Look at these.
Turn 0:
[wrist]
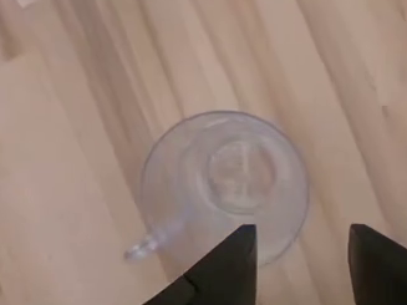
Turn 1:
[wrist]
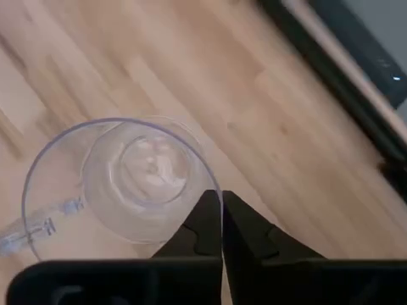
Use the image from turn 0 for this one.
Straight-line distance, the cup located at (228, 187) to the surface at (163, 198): 0.04 meters.
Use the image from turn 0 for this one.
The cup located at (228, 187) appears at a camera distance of 0.26 meters.
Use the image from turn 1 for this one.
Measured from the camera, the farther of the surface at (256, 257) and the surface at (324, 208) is the surface at (324, 208).
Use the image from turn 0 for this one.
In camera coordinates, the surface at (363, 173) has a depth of 0.24 meters.
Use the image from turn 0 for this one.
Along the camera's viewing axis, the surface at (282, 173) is 0.25 meters out.
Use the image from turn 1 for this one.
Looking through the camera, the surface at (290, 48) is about 0.30 meters away.
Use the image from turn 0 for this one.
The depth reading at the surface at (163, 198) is 0.27 meters.
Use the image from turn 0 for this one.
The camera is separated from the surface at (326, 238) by 0.24 meters.
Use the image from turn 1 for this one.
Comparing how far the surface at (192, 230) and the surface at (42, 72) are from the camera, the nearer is the surface at (192, 230).
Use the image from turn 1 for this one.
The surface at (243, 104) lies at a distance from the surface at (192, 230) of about 0.24 meters.
